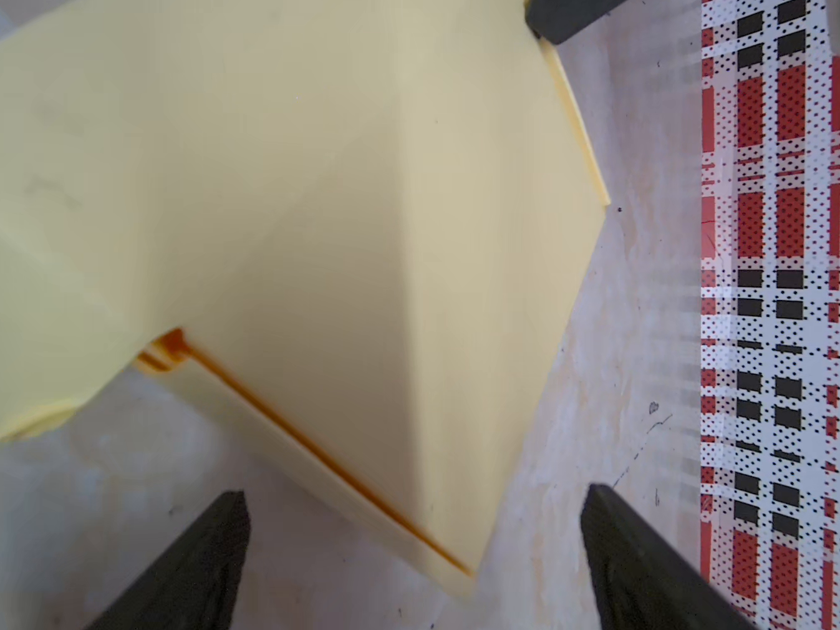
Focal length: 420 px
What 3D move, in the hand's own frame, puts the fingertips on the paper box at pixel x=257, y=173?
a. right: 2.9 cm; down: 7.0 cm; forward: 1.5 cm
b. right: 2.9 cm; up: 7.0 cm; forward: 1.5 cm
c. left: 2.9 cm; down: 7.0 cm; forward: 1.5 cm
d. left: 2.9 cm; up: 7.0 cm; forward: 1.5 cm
d
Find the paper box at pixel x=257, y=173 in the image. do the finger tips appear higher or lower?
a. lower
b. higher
a
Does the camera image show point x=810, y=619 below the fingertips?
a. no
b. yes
b
